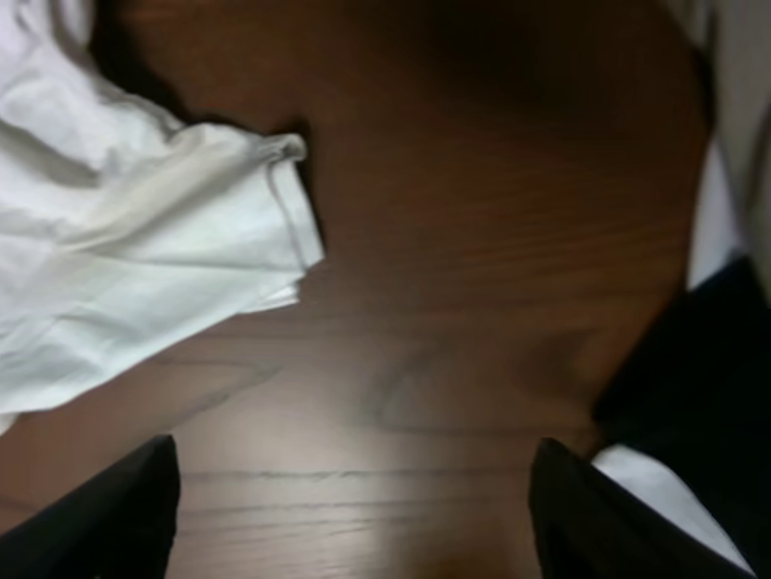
Which half of the frame is the worse place to drop a tool that must not touch the part of the white cloth at (100, 225), right or left?
Answer:
Left.
Which half of the picture (right or left) would you mask so that the part of the white cloth at (100, 225) stays visible?
Answer:
Right.
Would a person facing the camera need to reach to their right to get the black cloth at (707, 404)?
Answer:
No.
